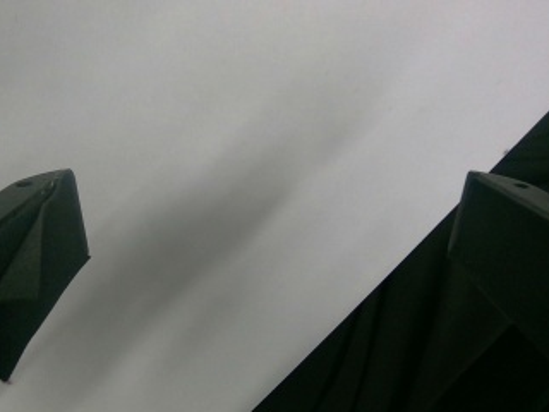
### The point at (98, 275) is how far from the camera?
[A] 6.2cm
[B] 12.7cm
B

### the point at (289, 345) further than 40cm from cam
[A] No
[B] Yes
A

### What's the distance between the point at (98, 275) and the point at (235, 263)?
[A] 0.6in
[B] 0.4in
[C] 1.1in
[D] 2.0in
D

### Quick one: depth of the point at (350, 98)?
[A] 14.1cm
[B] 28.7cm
A

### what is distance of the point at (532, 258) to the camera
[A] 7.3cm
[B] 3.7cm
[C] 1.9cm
A

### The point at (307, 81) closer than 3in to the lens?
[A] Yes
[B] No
B

